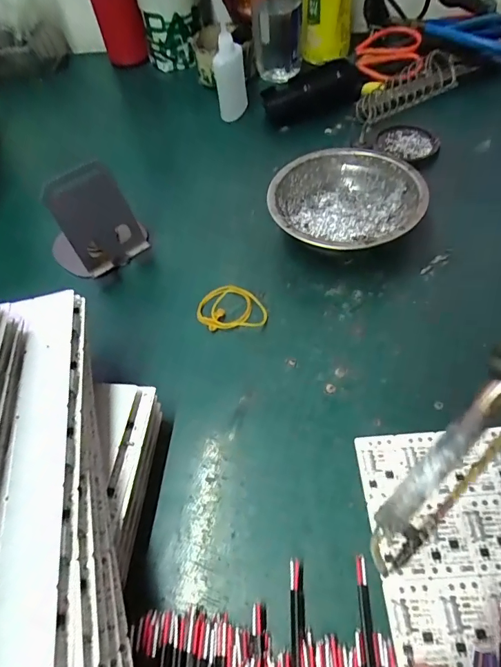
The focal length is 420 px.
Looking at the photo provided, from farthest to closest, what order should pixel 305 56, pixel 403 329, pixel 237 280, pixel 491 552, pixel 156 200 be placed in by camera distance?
pixel 156 200 → pixel 305 56 → pixel 237 280 → pixel 403 329 → pixel 491 552

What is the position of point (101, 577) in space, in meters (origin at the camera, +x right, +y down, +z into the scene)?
(-0.068, 0.111, 0.192)

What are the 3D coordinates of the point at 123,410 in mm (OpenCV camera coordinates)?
(-79, 48, 264)

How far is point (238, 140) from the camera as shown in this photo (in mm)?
505

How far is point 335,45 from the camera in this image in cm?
51.5

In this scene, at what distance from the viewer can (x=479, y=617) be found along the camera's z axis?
0.702 ft

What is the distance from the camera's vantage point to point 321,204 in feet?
1.27

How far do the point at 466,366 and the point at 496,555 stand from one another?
0.12m

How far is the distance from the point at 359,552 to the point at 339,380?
110 millimetres

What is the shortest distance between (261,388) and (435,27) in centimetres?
43.6

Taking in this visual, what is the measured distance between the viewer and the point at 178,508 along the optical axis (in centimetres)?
26.1

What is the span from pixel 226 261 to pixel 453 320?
0.19 meters

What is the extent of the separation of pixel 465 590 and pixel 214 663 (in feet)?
0.44

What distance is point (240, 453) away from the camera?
0.28 m

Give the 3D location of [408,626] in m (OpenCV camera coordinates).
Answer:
(0.079, 0.146, 0.212)

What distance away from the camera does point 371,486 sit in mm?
256

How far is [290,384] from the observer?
11.92 inches

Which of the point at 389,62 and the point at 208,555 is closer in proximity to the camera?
the point at 208,555

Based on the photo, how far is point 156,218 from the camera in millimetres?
623

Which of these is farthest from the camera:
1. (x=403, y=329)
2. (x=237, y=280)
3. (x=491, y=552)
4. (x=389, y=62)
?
(x=389, y=62)

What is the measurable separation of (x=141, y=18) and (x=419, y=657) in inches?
27.26

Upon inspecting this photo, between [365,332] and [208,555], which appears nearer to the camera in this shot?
[208,555]

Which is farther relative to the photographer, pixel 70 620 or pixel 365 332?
pixel 365 332
